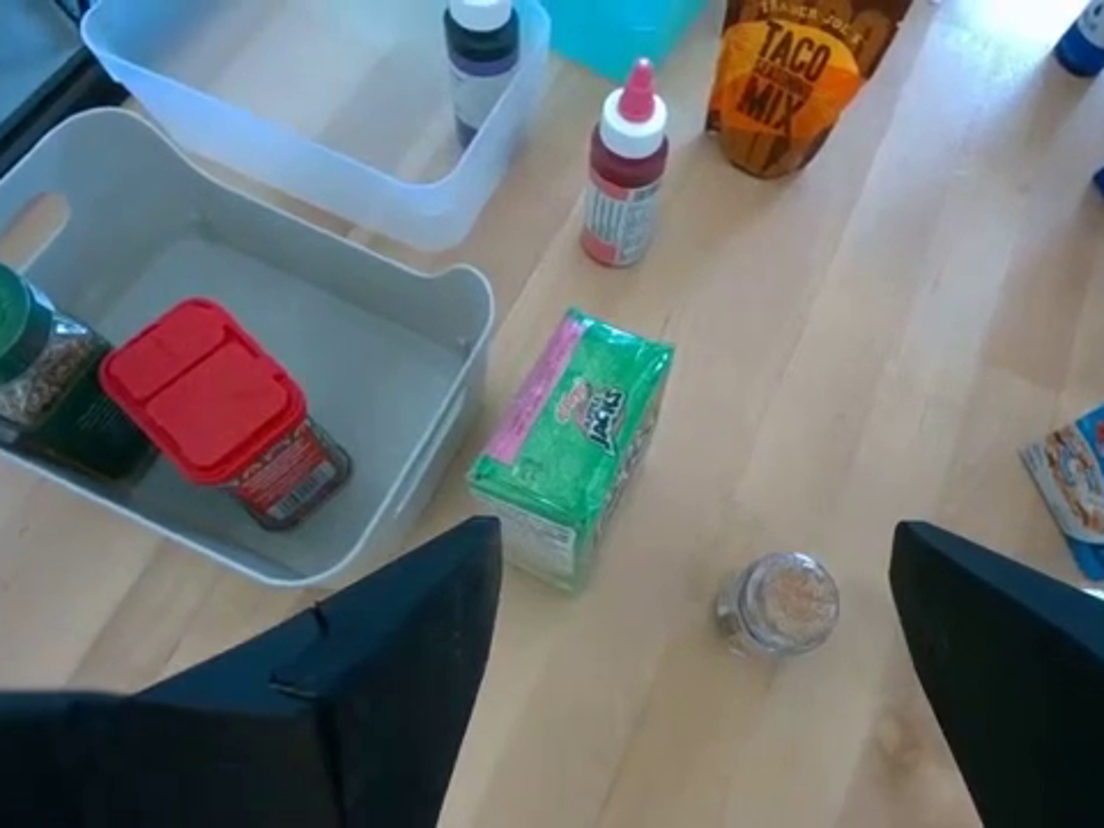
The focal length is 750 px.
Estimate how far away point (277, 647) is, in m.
0.066
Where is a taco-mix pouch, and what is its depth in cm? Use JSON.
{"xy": [806, 47], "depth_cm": 35.2}
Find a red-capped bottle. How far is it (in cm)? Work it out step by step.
Location: (631, 146)
Edge pixels: (592, 158), (665, 166)
Size in pixels = √((665 − 592)² + (166 − 158)²) = 73 px
Actual size ≈ 3.2 cm
Distance from the camera = focal length × actual size ÷ size in pixels = 750 × 3.2 ÷ 73 = 32.9 cm
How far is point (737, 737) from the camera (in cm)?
32.1
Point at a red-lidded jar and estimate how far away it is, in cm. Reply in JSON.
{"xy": [196, 382], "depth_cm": 25.9}
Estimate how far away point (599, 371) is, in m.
0.236
